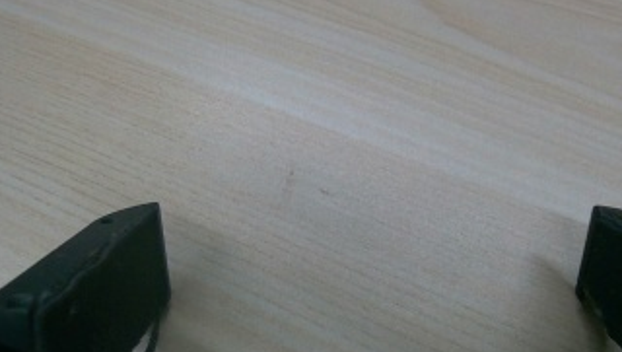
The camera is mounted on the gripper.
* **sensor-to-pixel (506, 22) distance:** 13.0 cm
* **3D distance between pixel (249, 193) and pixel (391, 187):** 3.5 cm
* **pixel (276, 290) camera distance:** 9.3 cm
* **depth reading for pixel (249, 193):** 10.6 cm
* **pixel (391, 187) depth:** 10.5 cm
